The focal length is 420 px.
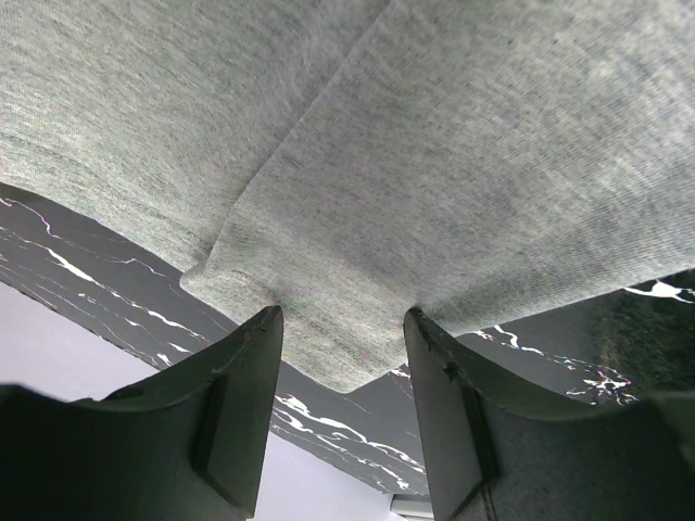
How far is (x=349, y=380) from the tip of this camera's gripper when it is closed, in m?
0.05

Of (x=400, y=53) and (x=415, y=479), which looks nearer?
(x=400, y=53)

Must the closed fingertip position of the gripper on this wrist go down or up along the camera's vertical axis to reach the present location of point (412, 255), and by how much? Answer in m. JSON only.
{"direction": "up", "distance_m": 0.022}

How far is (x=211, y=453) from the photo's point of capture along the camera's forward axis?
0.242 ft

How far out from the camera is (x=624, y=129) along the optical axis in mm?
77

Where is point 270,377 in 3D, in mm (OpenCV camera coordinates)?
(-24, 34, 128)

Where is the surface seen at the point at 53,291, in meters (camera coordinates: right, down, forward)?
(-0.202, 0.018, 0.286)

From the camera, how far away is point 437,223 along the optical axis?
0.11 meters

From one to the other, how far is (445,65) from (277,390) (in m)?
0.23

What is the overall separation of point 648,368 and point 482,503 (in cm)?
8.9

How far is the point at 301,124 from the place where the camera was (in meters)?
0.10

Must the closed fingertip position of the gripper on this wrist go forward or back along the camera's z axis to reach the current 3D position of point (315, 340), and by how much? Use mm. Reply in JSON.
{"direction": "forward", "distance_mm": 20}

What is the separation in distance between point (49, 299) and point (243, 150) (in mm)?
272

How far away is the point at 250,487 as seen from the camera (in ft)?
0.34

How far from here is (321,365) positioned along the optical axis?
18.2 centimetres

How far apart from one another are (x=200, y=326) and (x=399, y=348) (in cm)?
12.8

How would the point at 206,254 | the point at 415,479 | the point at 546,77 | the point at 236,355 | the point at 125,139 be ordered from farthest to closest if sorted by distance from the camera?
1. the point at 415,479
2. the point at 206,254
3. the point at 125,139
4. the point at 236,355
5. the point at 546,77

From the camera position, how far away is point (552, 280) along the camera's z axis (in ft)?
0.35

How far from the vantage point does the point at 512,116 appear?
0.273ft

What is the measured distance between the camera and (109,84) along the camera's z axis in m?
0.11

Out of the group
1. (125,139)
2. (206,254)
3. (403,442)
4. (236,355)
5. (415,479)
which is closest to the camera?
(236,355)

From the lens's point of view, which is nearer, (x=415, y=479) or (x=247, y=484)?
(x=247, y=484)

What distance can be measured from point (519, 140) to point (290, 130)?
0.173 feet

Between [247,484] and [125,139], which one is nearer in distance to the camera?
[247,484]

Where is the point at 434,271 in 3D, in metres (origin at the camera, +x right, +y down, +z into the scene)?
(0.024, 0.002, 0.120)

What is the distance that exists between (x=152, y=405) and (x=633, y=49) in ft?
0.31

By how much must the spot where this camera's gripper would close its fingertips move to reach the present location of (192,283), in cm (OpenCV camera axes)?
(-5.9, -1.2, 1.4)
